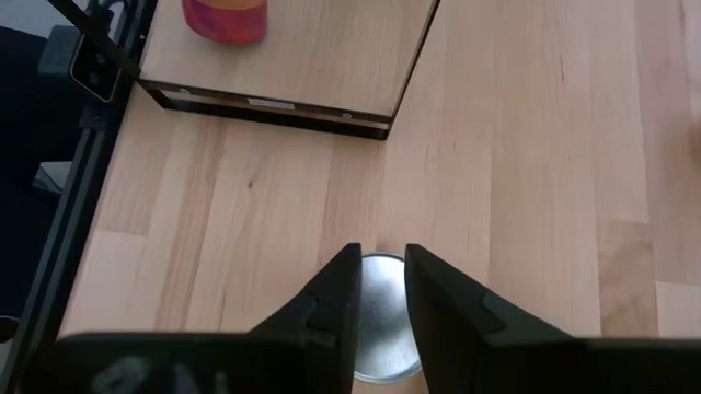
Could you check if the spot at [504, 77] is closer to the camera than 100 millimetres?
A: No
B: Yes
A
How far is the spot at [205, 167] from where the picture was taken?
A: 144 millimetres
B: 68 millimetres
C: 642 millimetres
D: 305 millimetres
D
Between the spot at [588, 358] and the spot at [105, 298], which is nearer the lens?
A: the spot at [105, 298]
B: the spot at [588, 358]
B
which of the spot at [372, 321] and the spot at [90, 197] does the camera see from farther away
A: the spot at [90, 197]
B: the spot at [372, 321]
A
